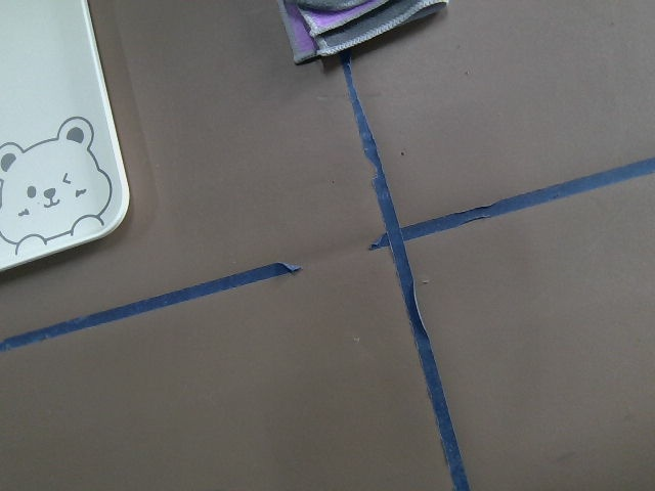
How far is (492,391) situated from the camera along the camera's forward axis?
0.321 m

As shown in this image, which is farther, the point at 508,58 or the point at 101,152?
the point at 101,152

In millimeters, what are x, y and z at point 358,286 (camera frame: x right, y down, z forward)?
(22, 31, 344)

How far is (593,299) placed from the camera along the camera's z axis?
0.315 meters

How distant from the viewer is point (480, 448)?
0.319 m

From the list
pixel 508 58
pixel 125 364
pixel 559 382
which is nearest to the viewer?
pixel 559 382

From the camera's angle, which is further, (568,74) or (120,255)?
(120,255)

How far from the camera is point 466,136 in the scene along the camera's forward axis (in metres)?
0.339

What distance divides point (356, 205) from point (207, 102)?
14.8 centimetres

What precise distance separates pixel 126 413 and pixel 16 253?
16.5cm

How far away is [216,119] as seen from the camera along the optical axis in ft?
1.236

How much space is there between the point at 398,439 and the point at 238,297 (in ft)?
0.506

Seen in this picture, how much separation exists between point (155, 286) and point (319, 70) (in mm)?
213

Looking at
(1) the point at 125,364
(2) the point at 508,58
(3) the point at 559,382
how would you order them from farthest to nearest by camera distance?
(1) the point at 125,364 > (2) the point at 508,58 > (3) the point at 559,382

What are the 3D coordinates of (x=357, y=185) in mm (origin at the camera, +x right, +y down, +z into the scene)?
(21, -43, 351)

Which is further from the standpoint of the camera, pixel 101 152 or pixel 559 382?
pixel 101 152

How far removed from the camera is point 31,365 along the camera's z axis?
388 mm

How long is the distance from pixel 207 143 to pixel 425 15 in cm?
19.2

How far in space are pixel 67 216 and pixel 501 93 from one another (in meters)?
0.355

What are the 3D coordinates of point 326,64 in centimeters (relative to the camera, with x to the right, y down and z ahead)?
(-0.1, -13.8, 36.3)

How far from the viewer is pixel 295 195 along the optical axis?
0.359 metres

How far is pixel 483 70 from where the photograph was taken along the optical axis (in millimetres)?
341

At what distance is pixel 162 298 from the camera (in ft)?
1.220
